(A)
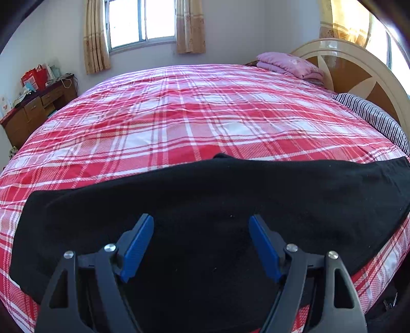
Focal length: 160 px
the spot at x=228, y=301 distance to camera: 8.2 cm
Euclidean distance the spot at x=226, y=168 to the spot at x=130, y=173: 11.0 cm
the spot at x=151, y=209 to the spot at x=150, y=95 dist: 39.9 cm
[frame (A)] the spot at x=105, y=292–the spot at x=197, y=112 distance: 31.0 cm
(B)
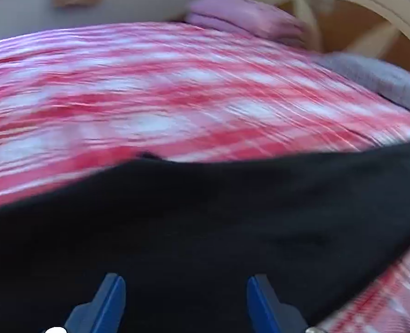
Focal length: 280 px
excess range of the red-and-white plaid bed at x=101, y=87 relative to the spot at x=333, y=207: 18.0 cm
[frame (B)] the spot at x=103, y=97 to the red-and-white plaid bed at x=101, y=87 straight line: 4.7 cm
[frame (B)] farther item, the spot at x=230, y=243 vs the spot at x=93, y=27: the spot at x=93, y=27
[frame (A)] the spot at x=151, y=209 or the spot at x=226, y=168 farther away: the spot at x=226, y=168
